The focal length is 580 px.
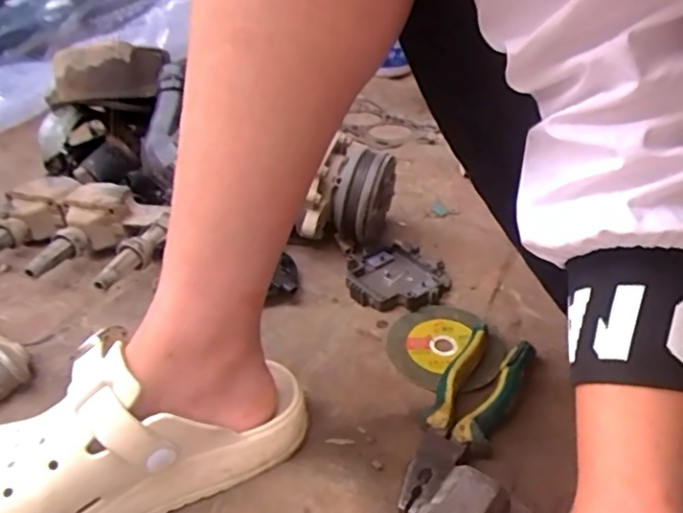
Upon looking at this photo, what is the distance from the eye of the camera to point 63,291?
0.575 meters

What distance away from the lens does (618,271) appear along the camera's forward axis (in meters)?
0.256

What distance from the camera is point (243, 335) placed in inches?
14.86

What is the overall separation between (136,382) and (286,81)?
0.195 m

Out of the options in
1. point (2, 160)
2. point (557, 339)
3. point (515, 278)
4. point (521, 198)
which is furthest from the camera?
point (2, 160)

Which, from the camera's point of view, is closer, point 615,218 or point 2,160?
point 615,218

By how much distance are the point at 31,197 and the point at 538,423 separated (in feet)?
1.805

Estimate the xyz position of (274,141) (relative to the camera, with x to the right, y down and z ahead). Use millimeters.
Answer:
(-36, -63, 315)

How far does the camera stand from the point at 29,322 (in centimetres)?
54.0

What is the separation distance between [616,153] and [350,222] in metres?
0.373

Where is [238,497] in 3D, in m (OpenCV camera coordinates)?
(-0.069, 0.162, 0.395)

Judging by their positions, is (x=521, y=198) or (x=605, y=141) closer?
(x=605, y=141)

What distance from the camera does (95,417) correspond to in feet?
1.118

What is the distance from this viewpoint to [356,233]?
1.986ft

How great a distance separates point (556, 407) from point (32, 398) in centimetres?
41.4

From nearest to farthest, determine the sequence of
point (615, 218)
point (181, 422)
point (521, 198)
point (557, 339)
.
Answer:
point (615, 218) < point (521, 198) < point (181, 422) < point (557, 339)

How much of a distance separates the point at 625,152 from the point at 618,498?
0.140m

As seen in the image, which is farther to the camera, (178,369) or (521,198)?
(178,369)

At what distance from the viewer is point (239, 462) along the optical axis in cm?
39.6

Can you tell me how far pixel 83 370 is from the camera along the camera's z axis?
362 mm

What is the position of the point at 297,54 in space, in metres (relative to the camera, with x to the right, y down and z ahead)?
(-0.022, -0.101, 0.287)

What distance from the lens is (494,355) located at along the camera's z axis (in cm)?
51.2

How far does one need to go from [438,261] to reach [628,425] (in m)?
0.383
